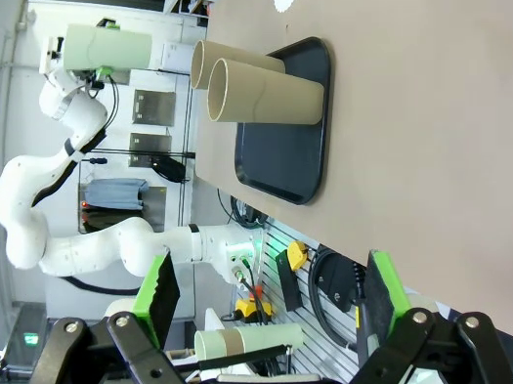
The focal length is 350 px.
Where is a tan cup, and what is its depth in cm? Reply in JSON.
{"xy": [245, 94], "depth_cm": 44.4}
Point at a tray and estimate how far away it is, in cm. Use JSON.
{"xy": [279, 157], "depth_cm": 63.3}
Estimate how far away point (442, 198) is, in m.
0.322
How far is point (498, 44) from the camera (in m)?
0.262
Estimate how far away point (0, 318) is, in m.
3.133
